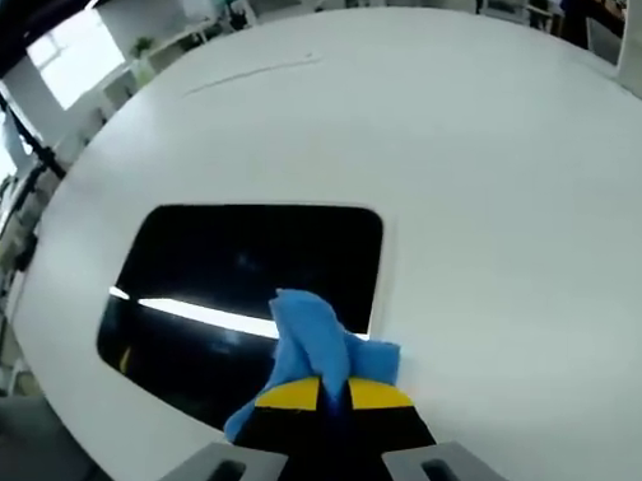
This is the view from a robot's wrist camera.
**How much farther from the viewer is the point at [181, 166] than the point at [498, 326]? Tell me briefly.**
by 15.2 centimeters

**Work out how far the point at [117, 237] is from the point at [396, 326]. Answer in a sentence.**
I get 29.3 centimeters.

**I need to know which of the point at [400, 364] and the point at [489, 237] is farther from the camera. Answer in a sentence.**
The point at [489, 237] is further away.

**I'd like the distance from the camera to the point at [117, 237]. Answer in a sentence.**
I'd estimate 23.9 centimeters.

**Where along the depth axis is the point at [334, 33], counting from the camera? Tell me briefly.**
Maybe 46.7 centimeters.

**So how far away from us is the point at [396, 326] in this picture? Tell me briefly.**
About 13.7 centimeters from the camera.

